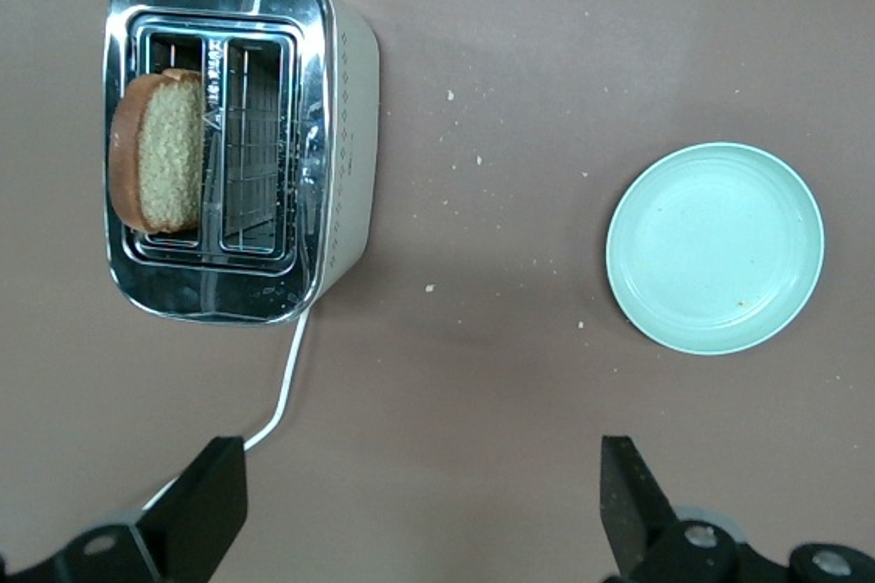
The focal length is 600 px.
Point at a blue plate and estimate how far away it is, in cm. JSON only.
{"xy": [715, 238], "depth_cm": 56.1}
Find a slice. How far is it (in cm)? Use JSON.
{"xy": [156, 129], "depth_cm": 36.3}
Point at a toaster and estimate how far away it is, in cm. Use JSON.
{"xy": [283, 55], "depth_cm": 38.1}
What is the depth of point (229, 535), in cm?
13.9
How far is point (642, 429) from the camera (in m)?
0.597
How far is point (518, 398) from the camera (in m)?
0.597
